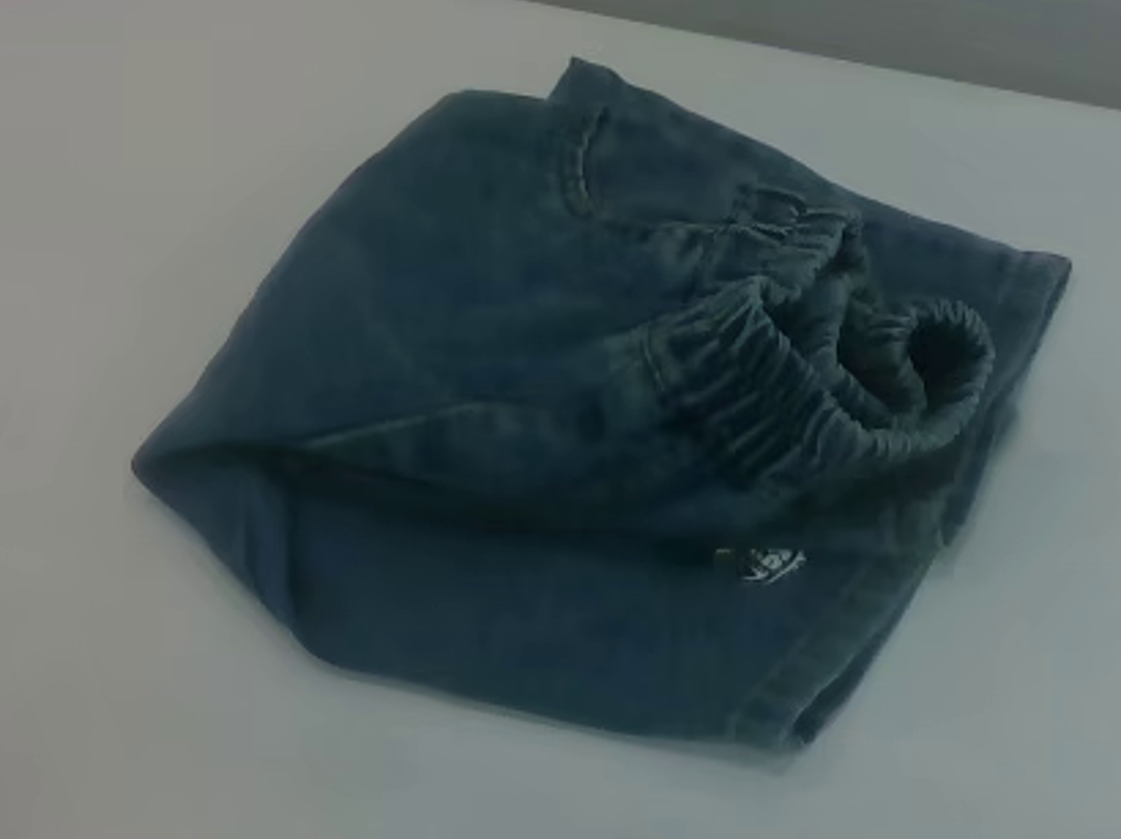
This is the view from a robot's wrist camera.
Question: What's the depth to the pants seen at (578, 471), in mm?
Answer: 543

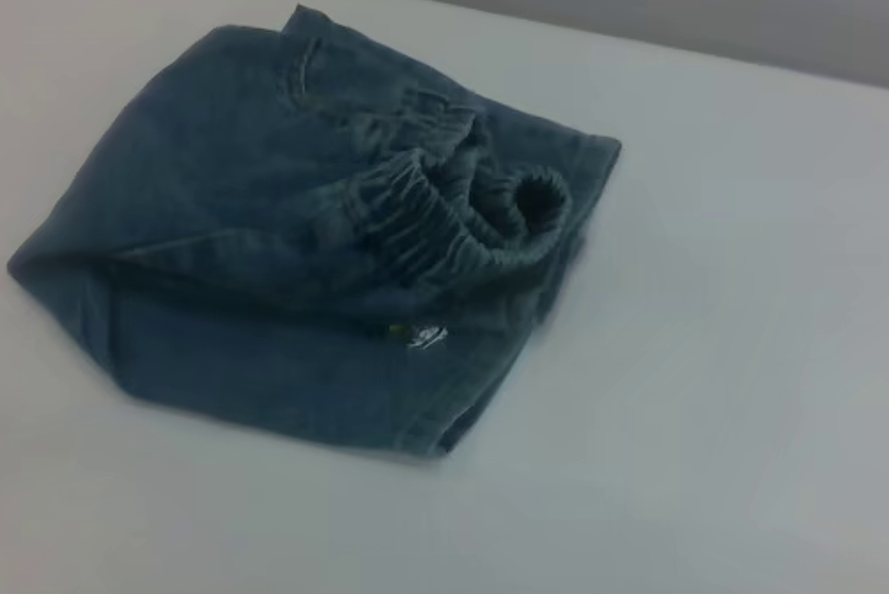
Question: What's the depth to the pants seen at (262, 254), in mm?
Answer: 542

